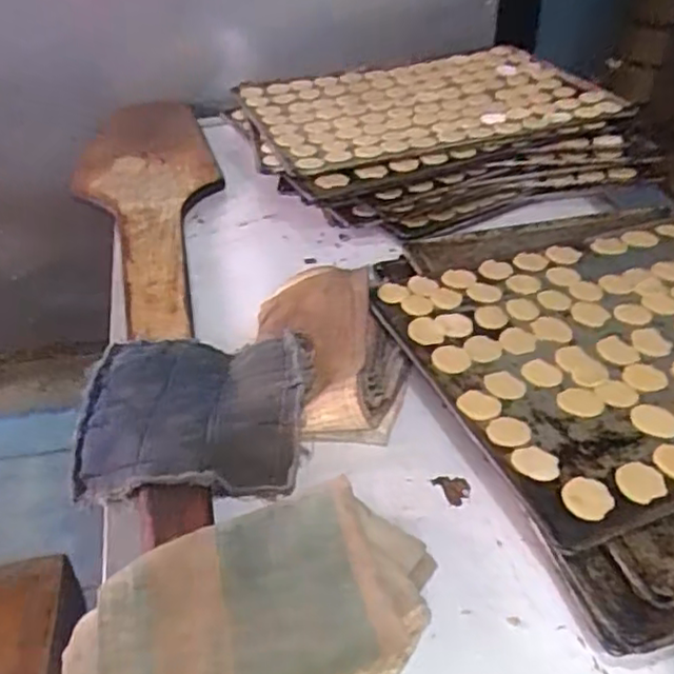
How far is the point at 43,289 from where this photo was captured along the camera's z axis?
1404mm

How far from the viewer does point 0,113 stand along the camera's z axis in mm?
1187

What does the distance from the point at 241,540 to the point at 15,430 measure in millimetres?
1318

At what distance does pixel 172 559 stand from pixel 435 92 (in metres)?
0.79

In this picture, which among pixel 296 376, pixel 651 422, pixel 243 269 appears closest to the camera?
pixel 651 422

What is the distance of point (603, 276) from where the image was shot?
2.297 feet

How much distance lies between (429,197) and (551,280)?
0.20m

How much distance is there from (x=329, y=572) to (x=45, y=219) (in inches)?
41.92

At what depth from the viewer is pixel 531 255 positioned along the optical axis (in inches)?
28.84

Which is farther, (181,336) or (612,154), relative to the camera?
(612,154)

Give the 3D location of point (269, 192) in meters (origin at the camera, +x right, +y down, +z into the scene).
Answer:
(-0.090, -0.192, 0.939)

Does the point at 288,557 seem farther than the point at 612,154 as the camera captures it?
No

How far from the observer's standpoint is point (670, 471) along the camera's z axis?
19.13 inches

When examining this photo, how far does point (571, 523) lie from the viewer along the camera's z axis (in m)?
0.46

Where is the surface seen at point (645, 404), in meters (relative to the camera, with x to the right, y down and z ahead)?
(0.237, 0.052, 0.546)

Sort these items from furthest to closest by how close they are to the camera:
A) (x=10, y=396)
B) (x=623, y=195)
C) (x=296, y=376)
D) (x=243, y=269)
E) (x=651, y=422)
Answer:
1. (x=10, y=396)
2. (x=623, y=195)
3. (x=243, y=269)
4. (x=296, y=376)
5. (x=651, y=422)

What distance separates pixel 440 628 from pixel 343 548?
0.08 m

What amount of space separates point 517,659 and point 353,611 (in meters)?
0.10

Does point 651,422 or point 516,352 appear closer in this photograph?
point 651,422

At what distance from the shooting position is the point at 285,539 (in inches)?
18.16

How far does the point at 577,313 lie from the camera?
0.65m

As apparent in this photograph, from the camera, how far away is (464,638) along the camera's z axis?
44.0 centimetres

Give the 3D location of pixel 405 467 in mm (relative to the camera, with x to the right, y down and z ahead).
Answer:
(54, 102, 554)
